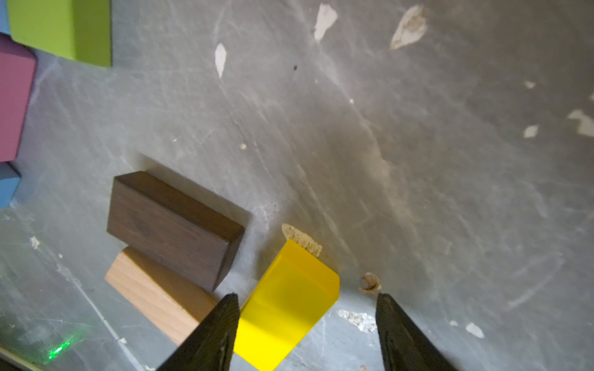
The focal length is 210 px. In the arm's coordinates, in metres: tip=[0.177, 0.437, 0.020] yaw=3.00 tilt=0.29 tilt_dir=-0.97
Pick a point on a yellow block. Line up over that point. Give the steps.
Yellow block: pixel (289, 304)
Where the gripper would land: (304, 305)
Error right in the image ≈ -0.006 m
Error up in the image ≈ 0.003 m
Image right, in the arm's axes = (cos(yaw), sin(yaw)) = (cos(3.00), sin(3.00)) = (-0.990, 0.141)
Image up, in the arm's axes = (-sin(yaw), cos(yaw)) = (-0.141, -0.990)
Move = error right × image right + error up × image up = -0.006 × (-0.990, 0.141) + 0.003 × (-0.141, -0.990) = (0.006, -0.004) m
Goal = tip + move = (0.177, 0.437) + (0.006, -0.004) = (0.183, 0.433) m
Distance to move = √(0.006² + (-0.004)²) = 0.007 m
Lined up before the move (within 0.02 m)? 0.007 < 0.02, so yes
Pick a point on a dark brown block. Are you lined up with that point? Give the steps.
Dark brown block: pixel (173, 225)
Where the gripper would land: (304, 305)
Error right in the image ≈ -0.056 m
Error up in the image ≈ 0.034 m
Image right, in the arm's axes = (cos(yaw), sin(yaw)) = (cos(3.00), sin(3.00)) = (-0.990, 0.141)
Image up, in the arm's axes = (-sin(yaw), cos(yaw)) = (-0.141, -0.990)
Move = error right × image right + error up × image up = -0.056 × (-0.990, 0.141) + 0.034 × (-0.141, -0.990) = (0.051, -0.042) m
Goal = tip + move = (0.177, 0.437) + (0.051, -0.042) = (0.228, 0.395) m
Distance to move = √(0.051² + (-0.042)²) = 0.066 m
Lined up (within 0.02 m)? 0.066 ≥ 0.02, so no
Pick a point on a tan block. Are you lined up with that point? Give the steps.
Tan block: pixel (154, 292)
Where the gripper would land: (304, 305)
Error right in the image ≈ -0.075 m
Error up in the image ≈ -0.003 m
Image right, in the arm's axes = (cos(yaw), sin(yaw)) = (cos(3.00), sin(3.00)) = (-0.990, 0.141)
Image up, in the arm's axes = (-sin(yaw), cos(yaw)) = (-0.141, -0.990)
Move = error right × image right + error up × image up = -0.075 × (-0.990, 0.141) + (-0.003) × (-0.141, -0.990) = (0.075, -0.008) m
Goal = tip + move = (0.177, 0.437) + (0.075, -0.008) = (0.252, 0.429) m
Distance to move = √(0.075² + (-0.008)²) = 0.075 m
Lined up (within 0.02 m)? 0.075 ≥ 0.02, so no
